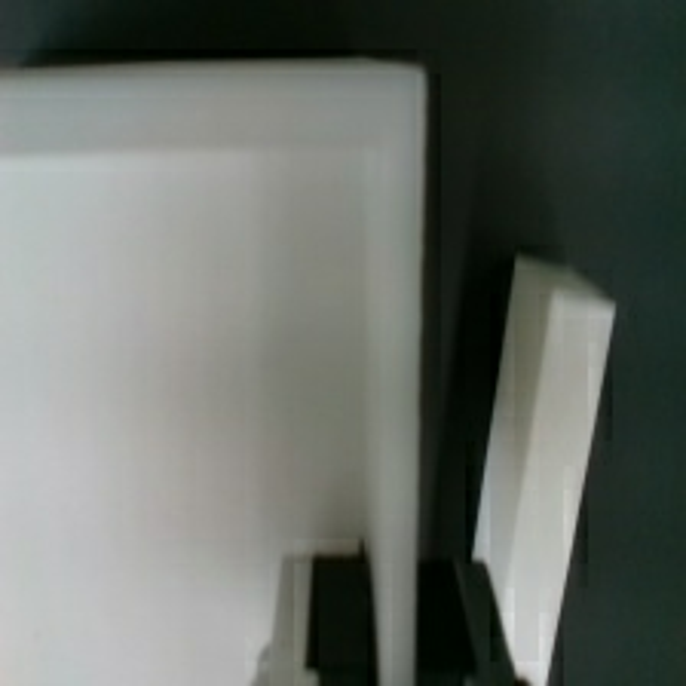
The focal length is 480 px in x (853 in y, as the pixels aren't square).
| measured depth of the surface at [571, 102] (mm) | 169 |
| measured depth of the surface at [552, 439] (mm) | 158 |
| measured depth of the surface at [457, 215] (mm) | 174 |
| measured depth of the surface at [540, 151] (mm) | 171 |
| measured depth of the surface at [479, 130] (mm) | 169 |
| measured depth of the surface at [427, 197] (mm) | 172 |
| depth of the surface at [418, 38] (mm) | 163 |
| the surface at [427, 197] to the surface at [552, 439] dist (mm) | 62 |
